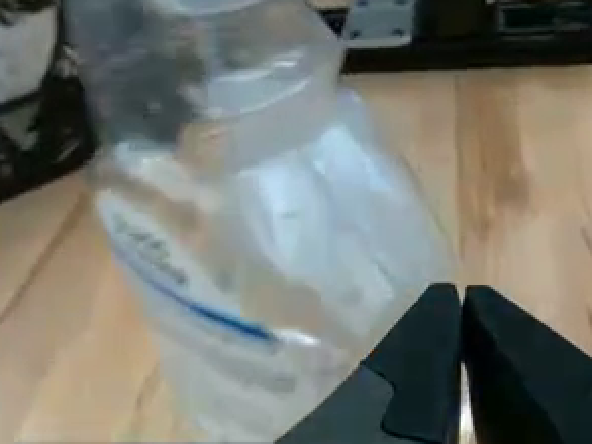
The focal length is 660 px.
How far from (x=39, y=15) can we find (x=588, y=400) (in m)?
0.368

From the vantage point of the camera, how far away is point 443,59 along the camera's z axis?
0.448 m

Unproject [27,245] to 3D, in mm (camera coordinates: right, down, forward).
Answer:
(-141, 12, 380)

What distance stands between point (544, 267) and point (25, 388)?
0.772 ft

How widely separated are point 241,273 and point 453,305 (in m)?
0.047

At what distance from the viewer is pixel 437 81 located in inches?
17.38

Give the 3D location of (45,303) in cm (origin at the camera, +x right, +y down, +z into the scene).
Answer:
(-11.9, 3.9, 34.1)

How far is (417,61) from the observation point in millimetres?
453

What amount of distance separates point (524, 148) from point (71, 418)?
26.8 centimetres

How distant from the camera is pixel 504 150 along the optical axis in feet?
1.215

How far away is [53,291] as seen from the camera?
0.347 metres

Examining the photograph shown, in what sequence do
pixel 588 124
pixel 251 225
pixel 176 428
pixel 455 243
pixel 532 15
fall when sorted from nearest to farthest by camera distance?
pixel 251 225, pixel 176 428, pixel 455 243, pixel 588 124, pixel 532 15

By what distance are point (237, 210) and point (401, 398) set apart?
69mm

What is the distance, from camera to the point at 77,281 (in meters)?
0.350

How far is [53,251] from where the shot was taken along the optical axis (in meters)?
0.373

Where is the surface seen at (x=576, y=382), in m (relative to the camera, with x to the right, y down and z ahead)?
(0.030, 0.017, 0.067)

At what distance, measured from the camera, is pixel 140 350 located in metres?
0.306

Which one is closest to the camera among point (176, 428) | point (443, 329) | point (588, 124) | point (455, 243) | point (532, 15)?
point (443, 329)

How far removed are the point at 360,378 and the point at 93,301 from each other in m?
0.284

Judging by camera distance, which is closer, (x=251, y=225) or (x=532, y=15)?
(x=251, y=225)

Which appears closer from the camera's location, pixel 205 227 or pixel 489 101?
pixel 205 227

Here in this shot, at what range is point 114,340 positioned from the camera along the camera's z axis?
0.315m

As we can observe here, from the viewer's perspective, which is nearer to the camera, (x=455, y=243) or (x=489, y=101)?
(x=455, y=243)
